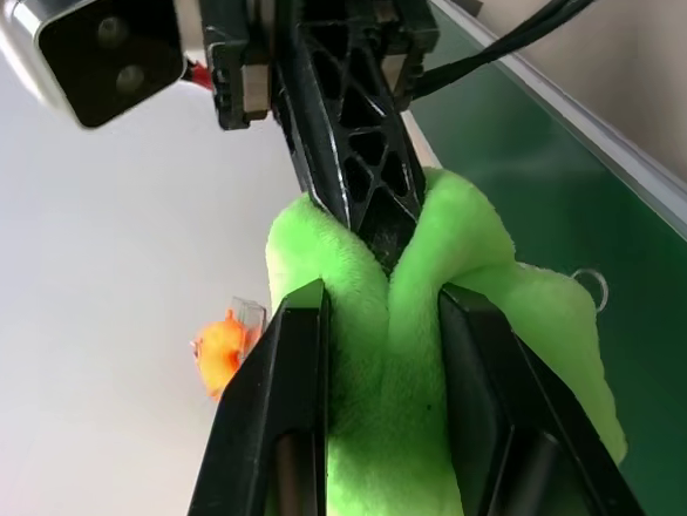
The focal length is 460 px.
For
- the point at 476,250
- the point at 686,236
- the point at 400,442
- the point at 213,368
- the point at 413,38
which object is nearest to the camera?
the point at 400,442

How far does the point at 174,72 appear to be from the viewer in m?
0.14

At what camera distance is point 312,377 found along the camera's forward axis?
0.222ft

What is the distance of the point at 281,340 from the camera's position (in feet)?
0.25

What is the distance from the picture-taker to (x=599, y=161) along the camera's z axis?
20.6cm

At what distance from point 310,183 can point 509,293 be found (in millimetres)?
51

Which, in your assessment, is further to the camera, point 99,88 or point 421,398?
point 99,88

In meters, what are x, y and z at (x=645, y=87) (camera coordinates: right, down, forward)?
(0.175, -0.099, 0.269)

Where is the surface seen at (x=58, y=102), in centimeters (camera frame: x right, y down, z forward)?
(-7.7, -4.2, 12.3)

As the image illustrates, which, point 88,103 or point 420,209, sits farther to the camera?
point 88,103

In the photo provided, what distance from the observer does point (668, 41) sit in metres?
0.26

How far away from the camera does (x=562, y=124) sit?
23.5 centimetres

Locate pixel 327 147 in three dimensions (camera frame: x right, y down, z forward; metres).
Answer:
(-0.004, -0.025, 0.105)

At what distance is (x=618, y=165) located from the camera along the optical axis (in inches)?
7.76

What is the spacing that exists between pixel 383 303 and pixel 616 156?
166 millimetres

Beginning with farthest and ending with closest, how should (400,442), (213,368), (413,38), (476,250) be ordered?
(213,368), (413,38), (476,250), (400,442)

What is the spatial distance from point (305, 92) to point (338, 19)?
2.2cm

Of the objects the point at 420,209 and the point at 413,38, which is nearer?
the point at 420,209

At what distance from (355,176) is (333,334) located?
3.8 centimetres

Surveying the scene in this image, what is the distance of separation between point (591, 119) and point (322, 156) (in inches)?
7.03

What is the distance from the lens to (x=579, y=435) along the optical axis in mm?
63

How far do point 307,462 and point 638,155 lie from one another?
0.20 m

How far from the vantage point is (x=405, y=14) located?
0.12m
